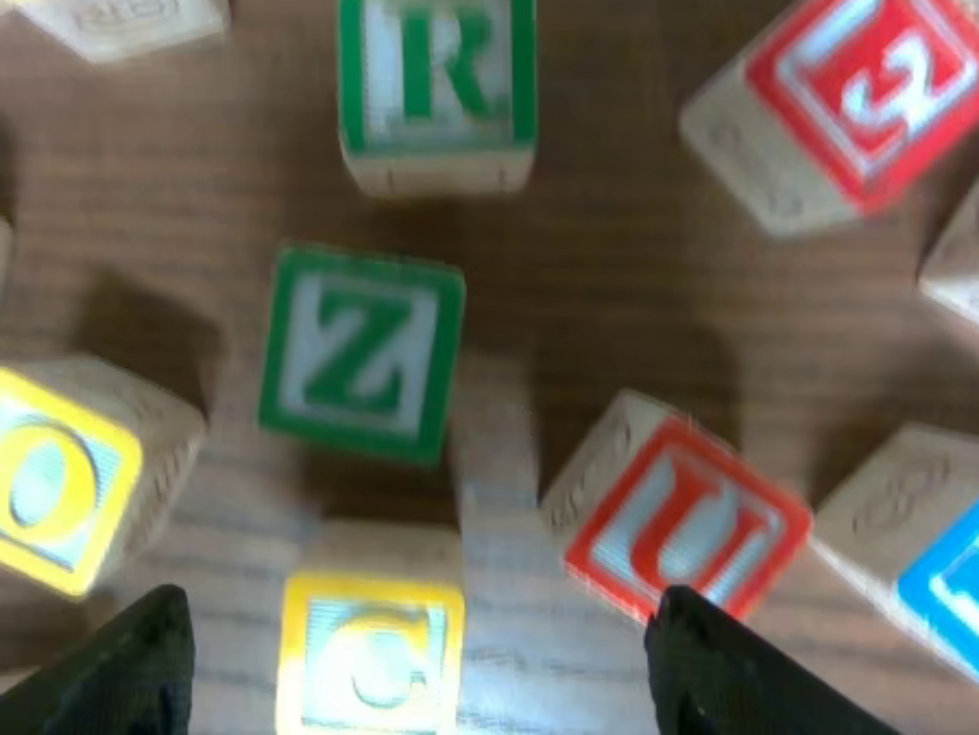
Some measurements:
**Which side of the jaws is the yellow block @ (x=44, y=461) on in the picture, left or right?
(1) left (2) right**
(1) left

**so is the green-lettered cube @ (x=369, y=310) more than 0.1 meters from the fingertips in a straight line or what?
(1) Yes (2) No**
(2) No

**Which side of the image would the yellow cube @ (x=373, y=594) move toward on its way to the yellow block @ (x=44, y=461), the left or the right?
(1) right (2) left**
(2) left

